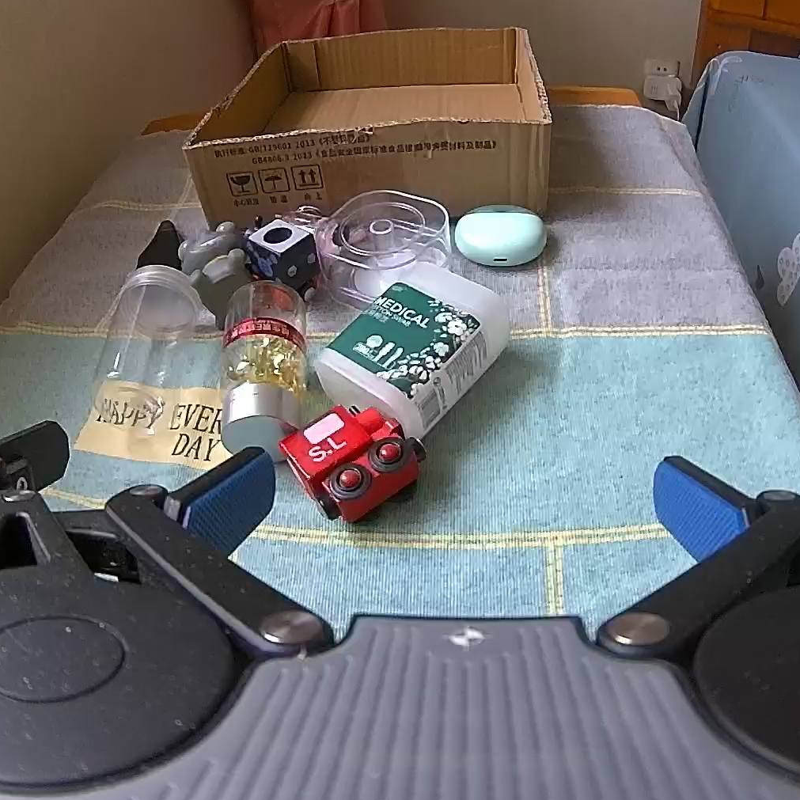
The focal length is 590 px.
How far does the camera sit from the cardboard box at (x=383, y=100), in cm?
approx. 55.5 cm

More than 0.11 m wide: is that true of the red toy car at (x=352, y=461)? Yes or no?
no

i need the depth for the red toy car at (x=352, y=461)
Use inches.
approx. 10.0 in

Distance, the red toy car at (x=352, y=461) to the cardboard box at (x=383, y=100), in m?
approx. 0.413 m

